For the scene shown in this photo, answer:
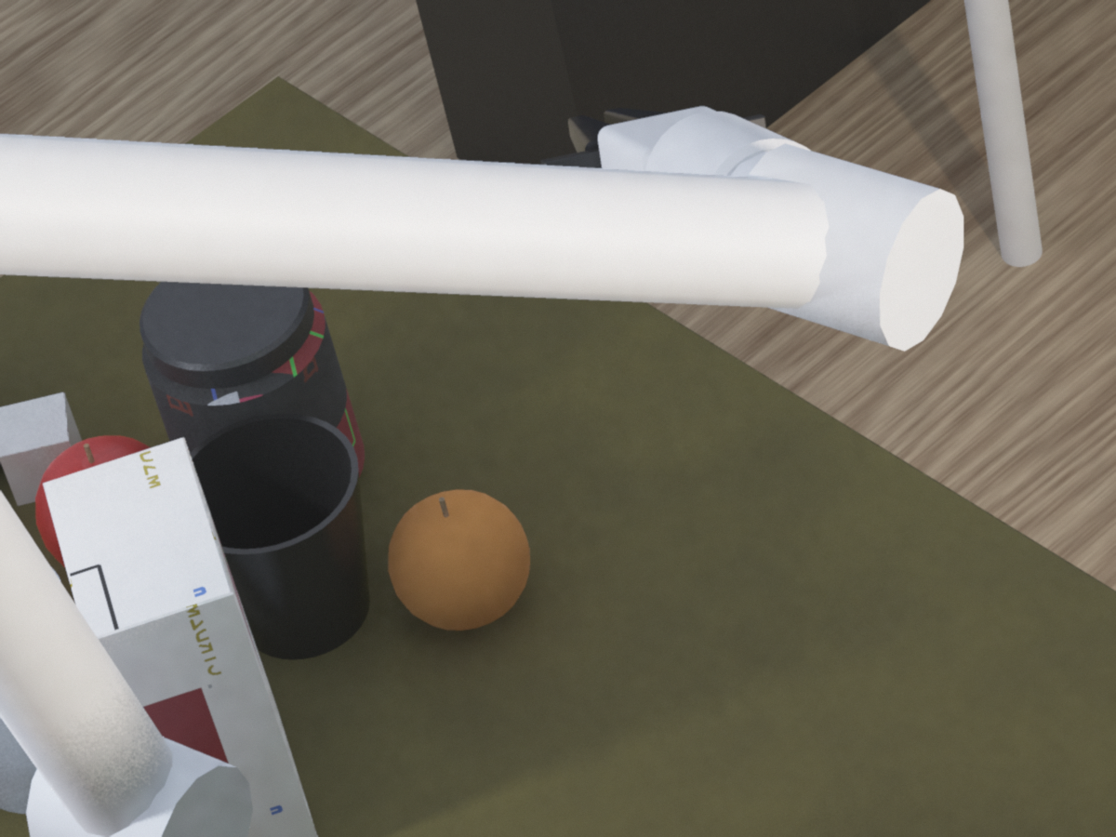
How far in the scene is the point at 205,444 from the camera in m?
1.863

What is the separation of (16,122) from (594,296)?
6.101ft

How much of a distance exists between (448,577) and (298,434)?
98 millimetres

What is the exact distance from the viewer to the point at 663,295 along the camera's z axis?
142.6cm

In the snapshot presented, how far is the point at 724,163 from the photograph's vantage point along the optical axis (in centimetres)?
152.4

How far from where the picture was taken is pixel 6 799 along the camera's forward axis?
183.9 centimetres

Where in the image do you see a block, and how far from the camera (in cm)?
(33, 441), 195.7 cm

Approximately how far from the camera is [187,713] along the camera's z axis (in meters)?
1.713

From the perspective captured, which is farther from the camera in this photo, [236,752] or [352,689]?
[352,689]

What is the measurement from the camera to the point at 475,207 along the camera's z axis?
1383 mm

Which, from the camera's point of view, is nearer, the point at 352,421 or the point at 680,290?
the point at 680,290

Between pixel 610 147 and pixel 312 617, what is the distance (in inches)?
12.73

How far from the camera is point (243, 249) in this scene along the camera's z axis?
135.1 centimetres

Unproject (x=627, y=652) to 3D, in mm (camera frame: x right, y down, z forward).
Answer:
(30, 101, 1846)

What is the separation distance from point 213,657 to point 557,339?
1.148ft

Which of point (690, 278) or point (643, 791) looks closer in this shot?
point (690, 278)

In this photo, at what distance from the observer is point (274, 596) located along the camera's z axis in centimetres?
183.7

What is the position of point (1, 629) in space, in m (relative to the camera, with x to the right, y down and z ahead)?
(-0.189, 0.072, 1.454)
